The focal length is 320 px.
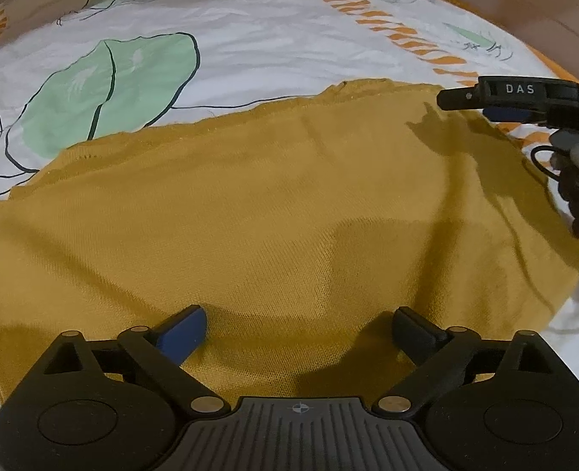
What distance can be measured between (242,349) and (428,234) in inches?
4.40

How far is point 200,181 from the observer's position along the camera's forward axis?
170 millimetres

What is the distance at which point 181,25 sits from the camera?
334 mm

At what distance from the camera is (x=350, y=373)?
119 millimetres

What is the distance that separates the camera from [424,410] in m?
0.06

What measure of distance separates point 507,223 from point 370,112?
126 mm

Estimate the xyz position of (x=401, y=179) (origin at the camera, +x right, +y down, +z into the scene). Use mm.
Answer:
(67, -34, 182)

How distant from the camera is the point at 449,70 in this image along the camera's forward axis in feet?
1.05

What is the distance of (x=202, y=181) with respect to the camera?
0.17 m

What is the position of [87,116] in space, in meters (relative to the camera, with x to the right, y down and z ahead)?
(-0.179, -0.105, 0.225)

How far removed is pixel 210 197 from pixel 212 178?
0.55 inches

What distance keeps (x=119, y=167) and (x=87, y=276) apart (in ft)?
0.25

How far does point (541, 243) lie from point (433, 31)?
1.423 feet

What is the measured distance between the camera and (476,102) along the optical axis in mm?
173

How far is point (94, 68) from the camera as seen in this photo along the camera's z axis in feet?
0.92

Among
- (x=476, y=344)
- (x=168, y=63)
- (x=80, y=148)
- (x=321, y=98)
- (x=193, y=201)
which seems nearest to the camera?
(x=476, y=344)

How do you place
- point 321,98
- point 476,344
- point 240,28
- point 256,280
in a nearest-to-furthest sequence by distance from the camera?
point 476,344 → point 256,280 → point 321,98 → point 240,28

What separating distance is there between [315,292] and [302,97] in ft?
0.49

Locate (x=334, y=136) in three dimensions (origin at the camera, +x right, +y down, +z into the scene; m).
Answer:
(0.029, -0.064, 0.198)

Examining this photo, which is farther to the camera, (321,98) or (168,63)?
(168,63)

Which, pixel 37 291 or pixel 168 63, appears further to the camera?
pixel 168 63

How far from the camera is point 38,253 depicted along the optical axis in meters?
0.14

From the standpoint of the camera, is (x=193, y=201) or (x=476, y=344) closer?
(x=476, y=344)
